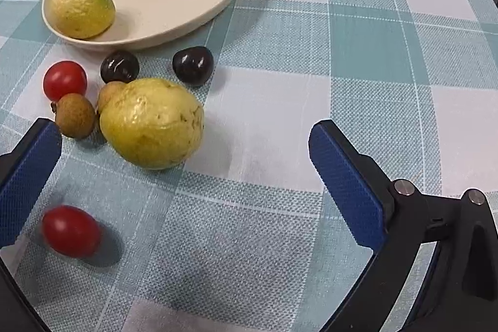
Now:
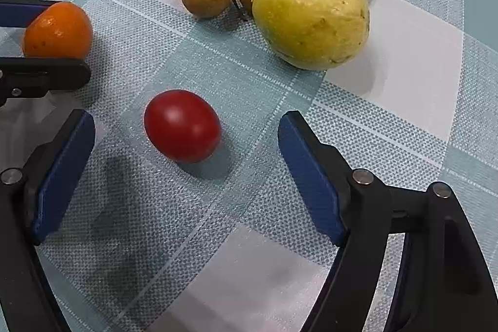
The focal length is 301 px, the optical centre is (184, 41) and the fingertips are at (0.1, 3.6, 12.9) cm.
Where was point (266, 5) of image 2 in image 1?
[105, 129]
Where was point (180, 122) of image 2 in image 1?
[66, 230]
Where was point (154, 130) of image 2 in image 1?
[51, 238]
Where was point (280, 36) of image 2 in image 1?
[121, 152]
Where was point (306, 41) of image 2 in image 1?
[139, 153]
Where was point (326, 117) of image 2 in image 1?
[189, 202]
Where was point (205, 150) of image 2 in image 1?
[90, 248]
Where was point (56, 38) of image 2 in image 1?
out of view
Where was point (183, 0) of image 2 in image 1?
[58, 128]
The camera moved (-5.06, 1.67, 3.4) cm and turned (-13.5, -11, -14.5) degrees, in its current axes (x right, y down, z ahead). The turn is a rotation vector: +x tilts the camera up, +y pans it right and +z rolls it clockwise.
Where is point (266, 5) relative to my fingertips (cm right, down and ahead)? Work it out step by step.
Match in image 1: (105, 129)
Lens distortion: small
Corrected for the turn = (105, 129) rotated by (13.5, 11, 14.5) degrees = (156, 41)
Parallax in x = 156 - 266 = -110 px
Pixels from centre = 156 - 184 = -28 px
Depth = (focal length × move right - pixels from centre × move ahead) / parallax = (301 × (-5.06) - (-28) × 3.4) / (-110) = (-1523.06 - (-95.2)) / (-110) = -1427.86 / (-110) = 13.0 cm
Right of the camera = (x - centre x) × depth / focal length = (266 - 184) × 13.0 / 301 = 3.5 cm
Down from the camera = (y - centre y) × depth / focal length = (5 - 41) × 13.0 / 301 = -1.6 cm
Offset = (right, down, depth) - fingertips = (3.5, -1.6, 13.0) - (0.1, 3.6, 12.9) = (3.4, -5.2, 0.1) cm
If I closed now, would that point be between the fingertips? no
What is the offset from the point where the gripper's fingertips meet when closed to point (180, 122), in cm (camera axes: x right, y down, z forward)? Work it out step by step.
Match in image 1: (66, 230)
Lens distortion: too large to triangulate
Depth by eye ≈ 10.8 cm
Right of the camera = (x - centre x) × depth / focal length = (180 - 184) × 10.8 / 301 = -0.1 cm
Down from the camera = (y - centre y) × depth / focal length = (122 - 41) × 10.8 / 301 = 2.9 cm
Offset = (right, down, depth) - fingertips = (-0.1, 2.9, 10.8) - (0.1, 3.6, 12.9) = (-0.2, -0.7, -2.1) cm
If I closed now, would that point be between the fingertips? maybe
